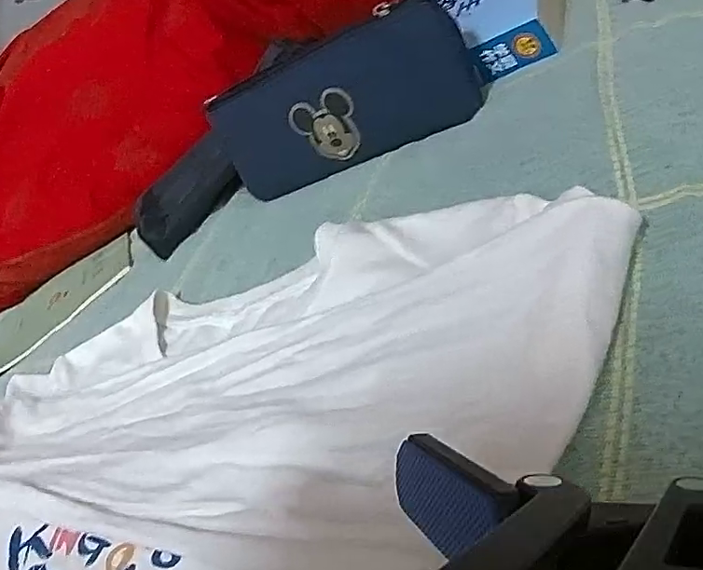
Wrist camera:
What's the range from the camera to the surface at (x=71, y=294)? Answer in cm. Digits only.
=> 63
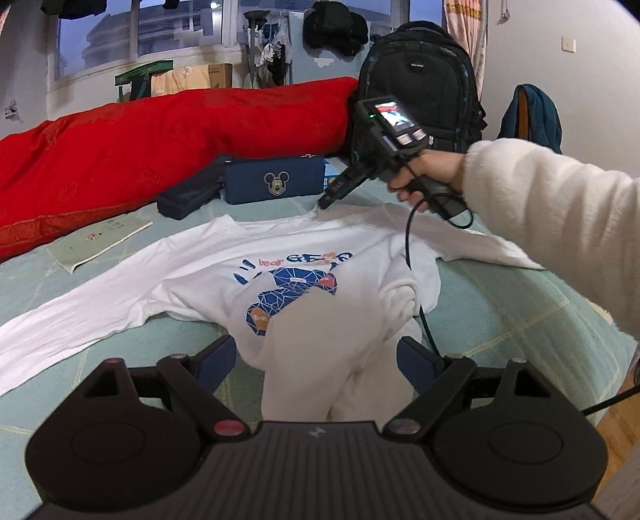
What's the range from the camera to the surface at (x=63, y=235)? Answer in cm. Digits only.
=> 44
